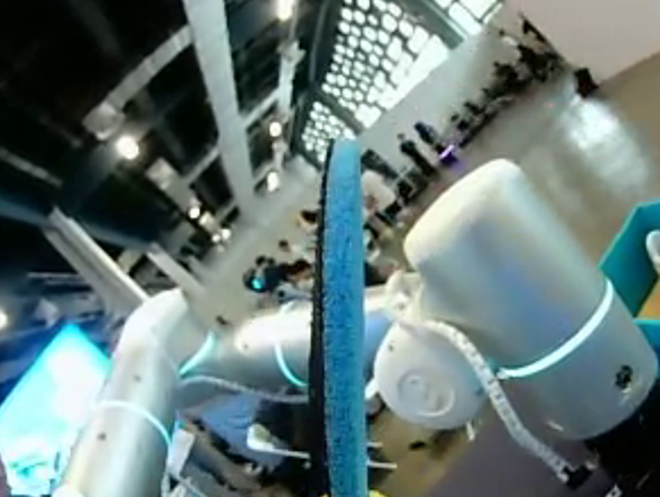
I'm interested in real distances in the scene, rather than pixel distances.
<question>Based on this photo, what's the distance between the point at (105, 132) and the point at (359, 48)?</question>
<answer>14.5 ft</answer>
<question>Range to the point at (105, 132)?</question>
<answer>Roughly 20.7 ft from the viewpoint.</answer>
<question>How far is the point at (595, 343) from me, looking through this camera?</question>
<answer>About 0.8 ft from the camera.</answer>
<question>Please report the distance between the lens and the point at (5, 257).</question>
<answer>Roughly 19.3 ft from the viewpoint.</answer>
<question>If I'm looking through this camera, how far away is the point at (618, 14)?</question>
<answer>I'd say 14.8 ft.</answer>
